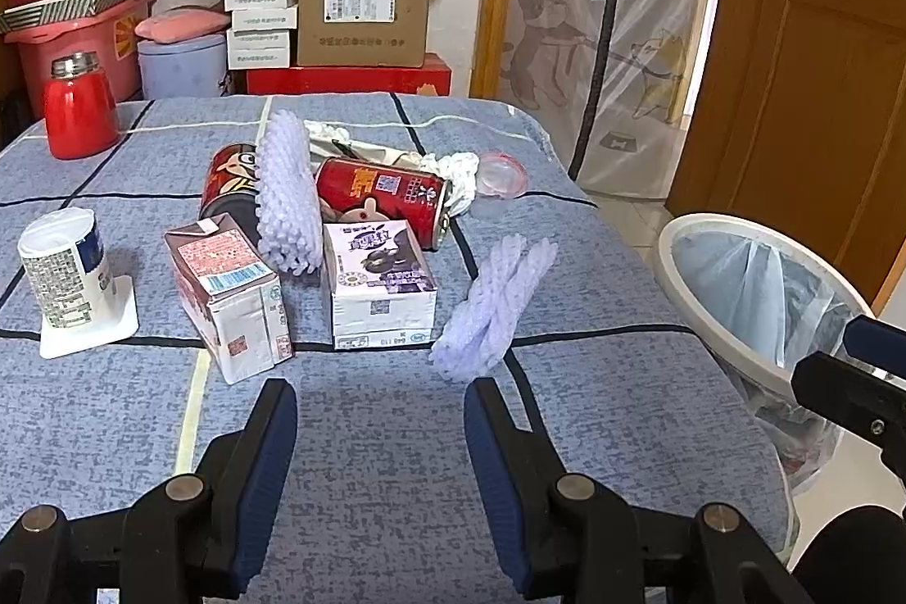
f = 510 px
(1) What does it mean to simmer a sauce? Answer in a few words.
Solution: Cook it gently just below boiling
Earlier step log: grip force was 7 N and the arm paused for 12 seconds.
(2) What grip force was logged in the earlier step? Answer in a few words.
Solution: 7 N
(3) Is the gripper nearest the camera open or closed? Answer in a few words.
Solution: It is open.
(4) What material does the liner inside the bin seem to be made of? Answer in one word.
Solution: Plastic
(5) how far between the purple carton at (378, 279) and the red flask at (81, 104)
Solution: 38.8 cm
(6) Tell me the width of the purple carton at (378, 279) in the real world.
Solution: 5.3 cm
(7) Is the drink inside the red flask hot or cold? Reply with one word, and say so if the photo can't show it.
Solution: Unknown
